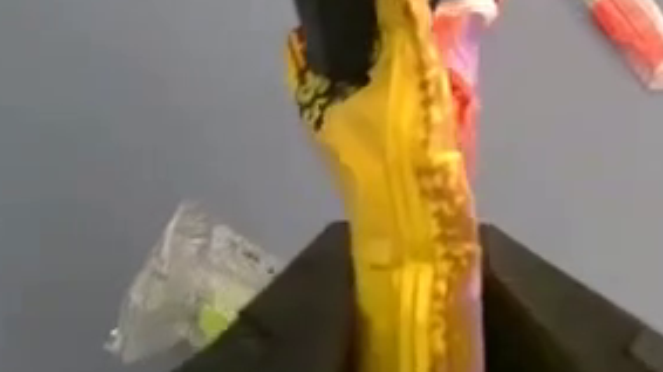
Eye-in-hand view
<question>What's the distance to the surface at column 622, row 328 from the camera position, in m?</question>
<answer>0.07 m.</answer>
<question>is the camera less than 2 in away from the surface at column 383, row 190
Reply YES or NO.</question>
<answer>NO.</answer>
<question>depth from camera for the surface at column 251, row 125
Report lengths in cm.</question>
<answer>21 cm.</answer>
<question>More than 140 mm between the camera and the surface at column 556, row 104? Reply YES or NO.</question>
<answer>YES.</answer>
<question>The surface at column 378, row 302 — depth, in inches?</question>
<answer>3 in.</answer>
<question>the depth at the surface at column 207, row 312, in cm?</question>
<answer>17 cm.</answer>
